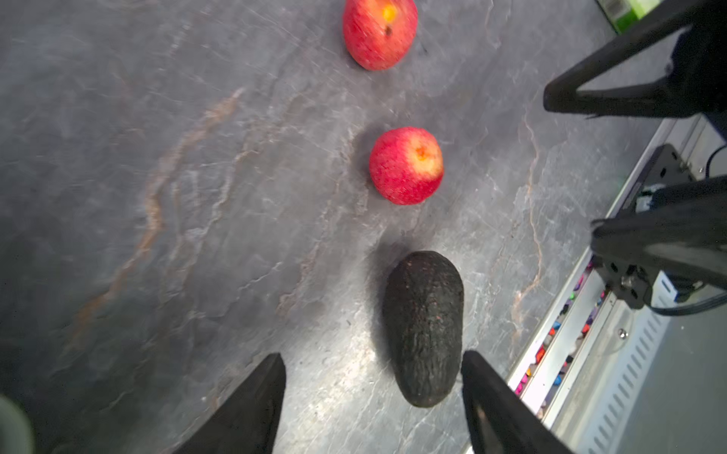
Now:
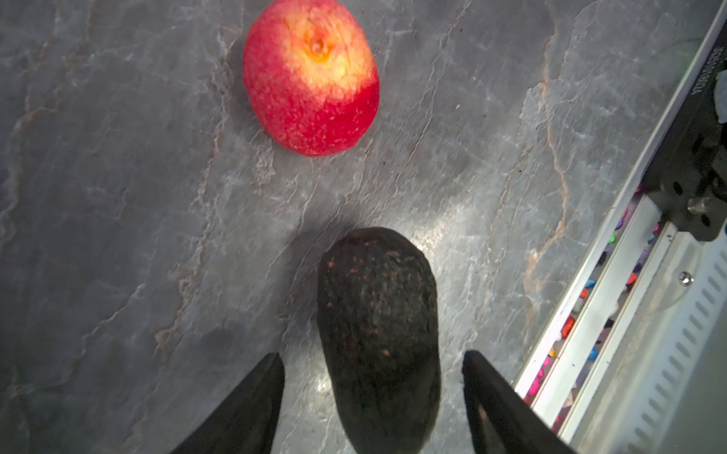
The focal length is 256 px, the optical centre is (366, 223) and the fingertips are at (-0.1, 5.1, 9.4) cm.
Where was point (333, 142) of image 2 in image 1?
[414, 199]
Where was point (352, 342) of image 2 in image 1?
[416, 313]
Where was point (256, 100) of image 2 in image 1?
[380, 171]
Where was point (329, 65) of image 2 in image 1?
[425, 163]
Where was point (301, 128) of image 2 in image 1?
[403, 189]
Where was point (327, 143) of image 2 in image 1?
[411, 199]
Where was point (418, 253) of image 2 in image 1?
[455, 269]
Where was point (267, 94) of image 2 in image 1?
[391, 170]
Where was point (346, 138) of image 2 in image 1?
[421, 198]
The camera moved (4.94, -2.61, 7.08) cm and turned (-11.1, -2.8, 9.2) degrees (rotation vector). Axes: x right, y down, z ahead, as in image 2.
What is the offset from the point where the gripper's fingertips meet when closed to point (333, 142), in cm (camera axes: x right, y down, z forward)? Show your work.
Same point in image 1: (414, 199)
Lens distortion: small
With the camera's turn undone = (414, 199) rotated by (11.1, 2.8, -9.2) degrees = (421, 138)
Shift in x = 421 - 333 = 88 px
Pixels from centre = 421 - 366 = 55 px
Depth = (focal length * move right - pixels from centre * move ahead) / shift = (256 * 4.94 - 55 * 7.08) / 88 = (1264.64 - 389.4) / 88 = 875.24 / 88 = 9.9 cm
Right of the camera ≈ -1.3 cm
Down from the camera ≈ -2.9 cm
Offset = (right, down, depth) - fingertips = (-1.3, -2.9, 9.9) - (-0.1, 5.1, 9.4) = (-1.2, -8.0, 0.5) cm
Between the fingers? no
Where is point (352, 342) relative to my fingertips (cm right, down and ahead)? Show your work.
Same point in image 1: (416, 313)
Lens distortion: small
With the camera's turn undone = (416, 313) rotated by (11.1, 2.8, -9.2) degrees = (436, 251)
Shift in y = 251 - 342 = -91 px
Pixels from centre = 251 - 223 = 28 px
Depth = (focal length * move down - pixels from centre * move ahead) / shift = (256 * (-2.61) - 28 * 7.08) / (-91) = (-668.16 - 198.24) / (-91) = -866.4 / (-91) = 9.5 cm
Right of the camera ≈ -0.5 cm
Down from the camera ≈ 4.1 cm
Offset = (right, down, depth) - fingertips = (-0.5, 4.1, 9.5) - (-0.1, 5.1, 9.4) = (-0.4, -1.0, 0.1) cm
Between the fingers? maybe
